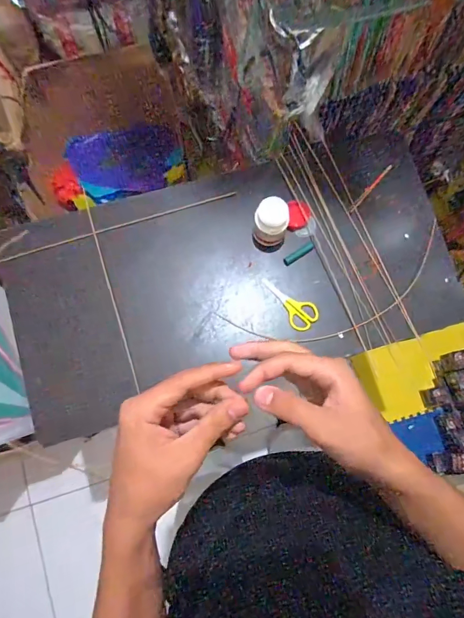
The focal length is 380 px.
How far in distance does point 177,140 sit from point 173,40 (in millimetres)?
340

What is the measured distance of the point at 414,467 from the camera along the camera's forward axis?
299 millimetres

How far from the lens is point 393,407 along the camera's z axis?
1435 millimetres

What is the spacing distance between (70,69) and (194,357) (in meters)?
1.271

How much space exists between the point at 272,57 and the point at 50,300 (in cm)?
63.2

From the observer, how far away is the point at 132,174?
1.399 meters

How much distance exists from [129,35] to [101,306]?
1187 mm

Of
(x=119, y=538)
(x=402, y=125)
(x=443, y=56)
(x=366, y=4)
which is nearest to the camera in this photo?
(x=119, y=538)

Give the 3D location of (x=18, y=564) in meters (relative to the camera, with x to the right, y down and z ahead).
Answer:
(-0.753, 0.903, 1.301)

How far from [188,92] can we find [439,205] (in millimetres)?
1010

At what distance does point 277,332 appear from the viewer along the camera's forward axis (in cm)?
68.2

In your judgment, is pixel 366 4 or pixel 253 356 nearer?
pixel 253 356

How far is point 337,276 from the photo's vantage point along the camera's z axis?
70.1 cm

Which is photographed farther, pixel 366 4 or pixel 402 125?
pixel 402 125

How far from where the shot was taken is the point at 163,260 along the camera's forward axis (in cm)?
72.2

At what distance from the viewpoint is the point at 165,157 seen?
4.622 feet

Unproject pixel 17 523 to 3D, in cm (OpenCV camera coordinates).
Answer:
(-74.1, 74.3, 128.6)

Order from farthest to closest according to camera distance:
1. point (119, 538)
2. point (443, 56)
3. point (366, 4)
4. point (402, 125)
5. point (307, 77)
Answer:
point (402, 125) → point (443, 56) → point (307, 77) → point (366, 4) → point (119, 538)

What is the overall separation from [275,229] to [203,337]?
225 mm

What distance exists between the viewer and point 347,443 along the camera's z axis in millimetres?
286

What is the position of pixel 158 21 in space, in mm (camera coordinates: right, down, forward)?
(-252, -988, 1403)

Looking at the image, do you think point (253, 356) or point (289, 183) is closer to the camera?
point (253, 356)

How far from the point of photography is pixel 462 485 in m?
1.214
